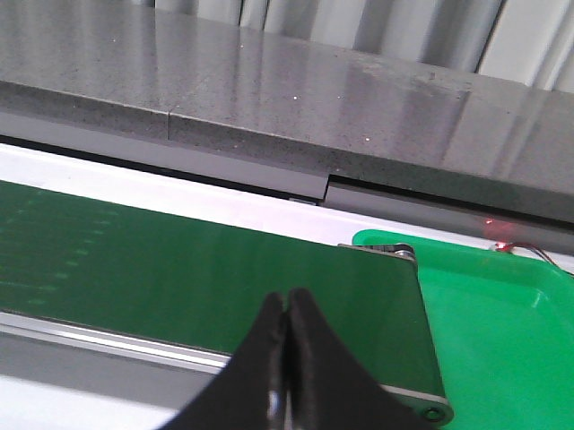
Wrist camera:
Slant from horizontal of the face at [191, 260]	1°
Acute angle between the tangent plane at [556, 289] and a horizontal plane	76°
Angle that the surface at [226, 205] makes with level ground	0°
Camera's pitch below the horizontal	33°
